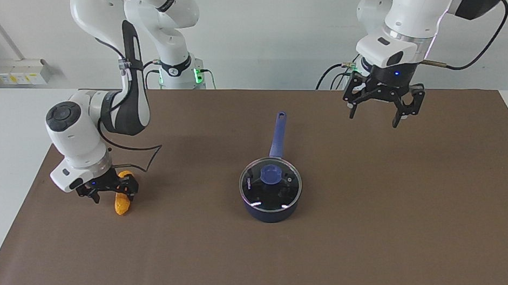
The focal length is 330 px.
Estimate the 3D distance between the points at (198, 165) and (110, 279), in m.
0.391
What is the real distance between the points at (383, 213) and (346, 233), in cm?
12.8
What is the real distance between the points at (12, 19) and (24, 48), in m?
0.176
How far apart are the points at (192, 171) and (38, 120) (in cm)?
59.1
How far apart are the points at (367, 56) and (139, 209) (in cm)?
74.4
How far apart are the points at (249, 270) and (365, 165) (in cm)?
48.2
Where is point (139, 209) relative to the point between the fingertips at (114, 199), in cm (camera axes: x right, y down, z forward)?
6.6, 3.3, 1.1
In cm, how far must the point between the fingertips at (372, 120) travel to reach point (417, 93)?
11.0
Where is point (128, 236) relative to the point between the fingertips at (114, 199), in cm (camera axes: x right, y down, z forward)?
5.3, 9.6, -3.6
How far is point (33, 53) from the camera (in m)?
1.843
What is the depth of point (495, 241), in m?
0.906
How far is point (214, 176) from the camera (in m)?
1.017
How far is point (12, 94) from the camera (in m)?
1.211
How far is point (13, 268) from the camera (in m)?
0.847
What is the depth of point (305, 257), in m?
0.873
